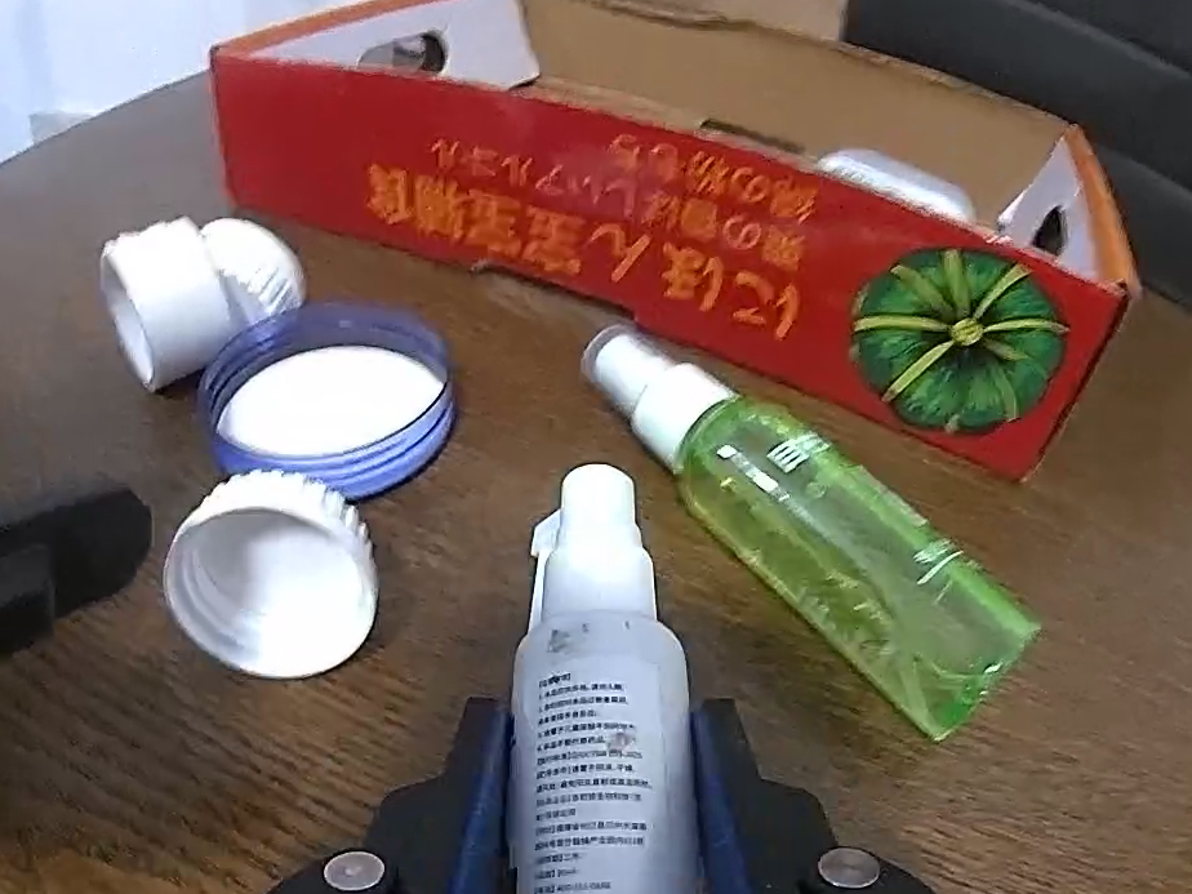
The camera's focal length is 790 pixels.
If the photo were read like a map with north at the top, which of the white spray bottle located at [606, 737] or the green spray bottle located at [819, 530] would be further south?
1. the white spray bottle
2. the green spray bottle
1
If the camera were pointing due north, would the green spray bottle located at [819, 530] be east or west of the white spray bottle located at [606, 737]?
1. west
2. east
2
